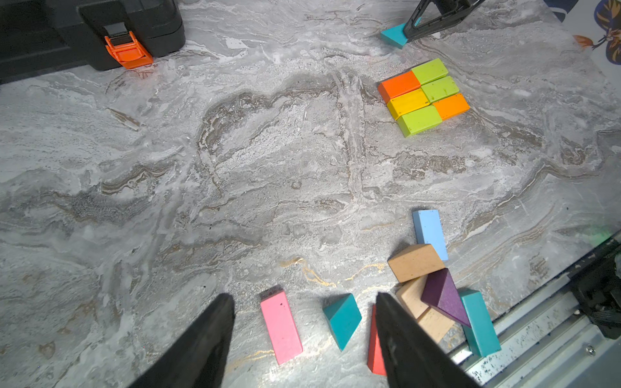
[request] How far is the pink block at pixel <275, 306> beyond where the jaws currently end, along the gripper axis?
[reply] Something like 9.5 centimetres.
[request] How far is the purple triangle at pixel <441, 295> beyond where the jaws currently end, along the gripper axis?
[reply] Something like 9.5 centimetres.
[request] How far is the red block at pixel <376, 368> beyond where the jaws currently end, along the gripper axis?
[reply] Something like 6.4 centimetres.
[request] In order to align with the purple triangle at pixel <441, 295>, should the arm translate left or right?
[reply] I'm going with right.
[request] Is the pink block at pixel <275, 306> positioned to the left or right of the gripper in this frame?
[reply] My answer: left.
[request] Does the red block at pixel <376, 368> lie on the left-hand or right-hand side of the gripper?
[reply] Hmm, right.
